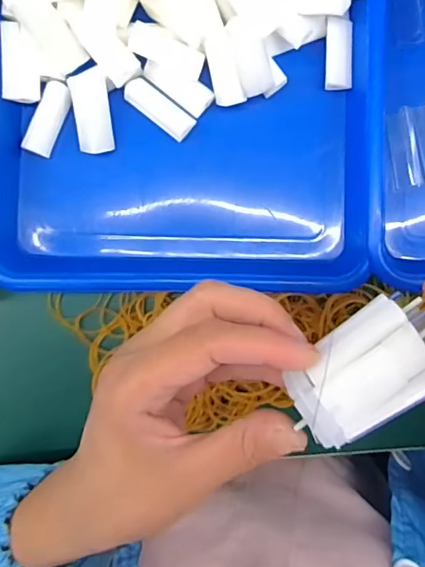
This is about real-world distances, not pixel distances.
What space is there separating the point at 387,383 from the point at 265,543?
0.146 m

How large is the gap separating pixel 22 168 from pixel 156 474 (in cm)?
21.5

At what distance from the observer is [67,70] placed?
31.8 cm

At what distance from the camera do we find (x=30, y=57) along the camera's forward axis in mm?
312

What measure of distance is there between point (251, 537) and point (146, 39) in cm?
29.7

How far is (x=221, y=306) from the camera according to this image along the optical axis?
212 mm

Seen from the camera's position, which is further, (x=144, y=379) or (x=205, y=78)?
(x=205, y=78)

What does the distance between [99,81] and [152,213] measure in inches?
3.41

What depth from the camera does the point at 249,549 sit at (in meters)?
0.279

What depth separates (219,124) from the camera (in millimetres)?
328

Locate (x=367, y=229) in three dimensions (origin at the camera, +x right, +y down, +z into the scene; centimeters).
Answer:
(10.0, -3.5, 30.7)

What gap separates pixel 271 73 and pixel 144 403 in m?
0.217

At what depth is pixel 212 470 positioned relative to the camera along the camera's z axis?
20.6cm

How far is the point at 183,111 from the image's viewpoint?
1.064 ft

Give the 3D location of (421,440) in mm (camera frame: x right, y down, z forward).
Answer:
(145, 107, 335)

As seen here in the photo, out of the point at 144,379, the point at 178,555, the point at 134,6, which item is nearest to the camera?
the point at 144,379

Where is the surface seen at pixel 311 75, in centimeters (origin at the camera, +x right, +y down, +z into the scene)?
(6.8, -14.3, 32.4)

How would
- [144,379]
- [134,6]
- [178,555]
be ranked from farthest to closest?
1. [134,6]
2. [178,555]
3. [144,379]

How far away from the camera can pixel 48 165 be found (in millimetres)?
332

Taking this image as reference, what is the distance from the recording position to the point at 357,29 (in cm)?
31.5

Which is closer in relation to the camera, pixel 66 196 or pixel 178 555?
pixel 178 555

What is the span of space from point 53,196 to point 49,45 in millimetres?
92

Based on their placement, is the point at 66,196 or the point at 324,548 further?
the point at 66,196
